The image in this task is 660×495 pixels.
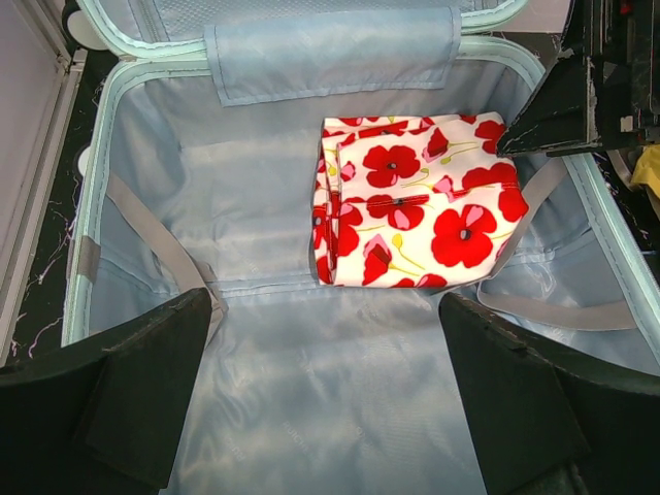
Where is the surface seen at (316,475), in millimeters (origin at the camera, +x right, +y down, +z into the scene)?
(-12, 180, 319)

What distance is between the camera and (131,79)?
0.369 meters

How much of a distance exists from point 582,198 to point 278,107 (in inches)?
11.93

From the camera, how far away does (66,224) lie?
42.0 centimetres

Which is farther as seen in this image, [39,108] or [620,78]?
[39,108]

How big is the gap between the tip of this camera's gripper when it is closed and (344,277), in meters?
0.218

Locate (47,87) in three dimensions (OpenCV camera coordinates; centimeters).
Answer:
(-37.2, -21.5, 52.2)

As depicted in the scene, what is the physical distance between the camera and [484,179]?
0.385 meters

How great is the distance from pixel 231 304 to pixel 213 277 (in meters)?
0.032

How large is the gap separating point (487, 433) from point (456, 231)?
28.2cm

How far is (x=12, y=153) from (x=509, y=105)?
550mm

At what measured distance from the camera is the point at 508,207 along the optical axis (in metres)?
0.366

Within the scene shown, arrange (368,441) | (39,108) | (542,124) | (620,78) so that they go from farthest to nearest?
(39,108) → (368,441) → (542,124) → (620,78)

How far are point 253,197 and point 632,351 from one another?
1.215 ft

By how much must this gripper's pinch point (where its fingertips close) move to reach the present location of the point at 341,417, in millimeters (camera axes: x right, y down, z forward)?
(11, 121, 190)

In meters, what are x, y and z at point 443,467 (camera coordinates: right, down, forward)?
(0.091, 0.176, 0.324)

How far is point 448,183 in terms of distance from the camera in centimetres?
39.7

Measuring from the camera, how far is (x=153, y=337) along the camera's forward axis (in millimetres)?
100

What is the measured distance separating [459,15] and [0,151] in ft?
1.644

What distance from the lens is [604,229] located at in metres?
0.320

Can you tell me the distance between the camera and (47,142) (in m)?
0.485

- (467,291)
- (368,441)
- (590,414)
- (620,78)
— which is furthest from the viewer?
(467,291)

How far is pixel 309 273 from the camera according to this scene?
40.0cm

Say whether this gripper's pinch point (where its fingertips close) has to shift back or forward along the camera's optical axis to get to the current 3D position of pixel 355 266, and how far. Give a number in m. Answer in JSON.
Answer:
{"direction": "forward", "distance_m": 0.218}

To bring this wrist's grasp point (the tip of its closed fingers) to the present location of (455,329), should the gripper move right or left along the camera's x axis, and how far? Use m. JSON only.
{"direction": "right", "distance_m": 0.044}

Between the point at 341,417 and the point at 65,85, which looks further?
the point at 65,85

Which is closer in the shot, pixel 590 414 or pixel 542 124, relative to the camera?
pixel 590 414
